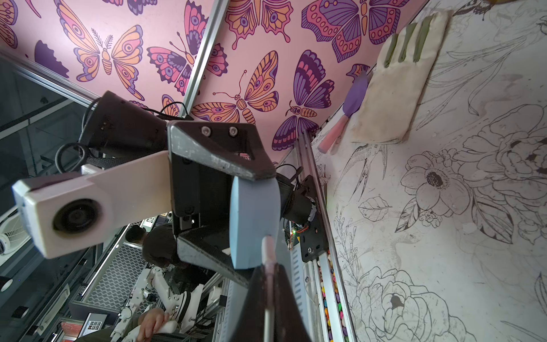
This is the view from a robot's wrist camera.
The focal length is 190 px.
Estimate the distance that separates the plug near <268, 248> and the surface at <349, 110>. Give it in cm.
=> The plug near <268, 248> and the surface at <349, 110> sit about 46.5 cm from each other.
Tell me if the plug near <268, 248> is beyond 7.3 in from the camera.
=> No
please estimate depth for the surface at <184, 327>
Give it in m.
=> Along the camera's viewing axis, the surface at <184, 327> is 0.828 m out.
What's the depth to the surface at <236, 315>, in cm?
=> The range from the camera to the surface at <236, 315> is 56.2 cm.
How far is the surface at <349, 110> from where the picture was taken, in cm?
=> From the viewpoint of this photo, the surface at <349, 110> is 47.9 cm away.
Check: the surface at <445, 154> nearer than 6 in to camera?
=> No
